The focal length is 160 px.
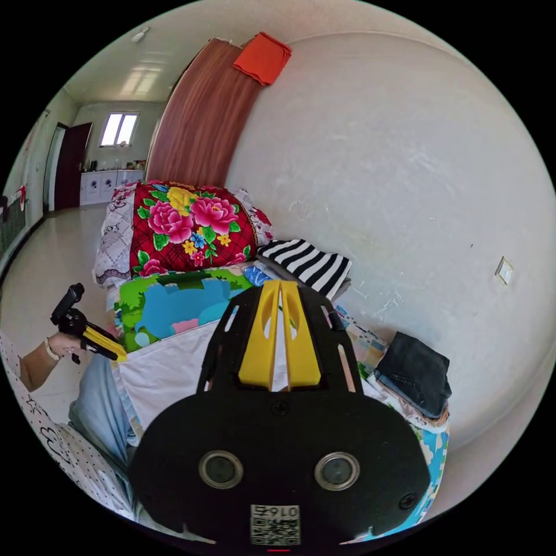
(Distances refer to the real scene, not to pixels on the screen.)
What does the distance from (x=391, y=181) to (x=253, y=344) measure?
1.138 metres

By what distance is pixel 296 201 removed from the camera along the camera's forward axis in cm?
118.9

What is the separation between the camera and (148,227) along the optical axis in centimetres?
68.1

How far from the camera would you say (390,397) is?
0.553 meters

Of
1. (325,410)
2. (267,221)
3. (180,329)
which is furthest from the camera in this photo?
(267,221)

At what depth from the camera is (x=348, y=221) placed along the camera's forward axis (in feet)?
3.225

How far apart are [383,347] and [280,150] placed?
173.8 centimetres

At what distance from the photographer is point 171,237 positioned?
767 millimetres

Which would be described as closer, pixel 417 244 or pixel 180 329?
pixel 180 329

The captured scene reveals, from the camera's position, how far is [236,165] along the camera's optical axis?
1503 millimetres

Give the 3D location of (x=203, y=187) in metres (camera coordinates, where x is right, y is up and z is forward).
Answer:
(-0.675, 0.825, 1.193)

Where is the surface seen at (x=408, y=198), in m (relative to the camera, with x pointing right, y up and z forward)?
(0.744, 0.490, 0.698)

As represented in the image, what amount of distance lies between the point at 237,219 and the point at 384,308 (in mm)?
1193

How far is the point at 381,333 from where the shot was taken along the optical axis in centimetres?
97.8

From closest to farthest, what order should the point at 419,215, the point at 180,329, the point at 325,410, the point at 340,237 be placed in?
the point at 325,410 < the point at 180,329 < the point at 419,215 < the point at 340,237

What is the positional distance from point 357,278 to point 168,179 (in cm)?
184.7

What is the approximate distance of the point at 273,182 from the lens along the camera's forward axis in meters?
1.277

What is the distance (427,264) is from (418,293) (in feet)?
0.601

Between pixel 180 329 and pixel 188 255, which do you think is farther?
pixel 188 255

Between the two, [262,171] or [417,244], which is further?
[262,171]

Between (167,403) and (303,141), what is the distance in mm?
1698

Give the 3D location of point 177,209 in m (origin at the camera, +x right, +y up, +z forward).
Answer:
(-0.668, 0.473, 0.869)

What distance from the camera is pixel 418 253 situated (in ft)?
2.436
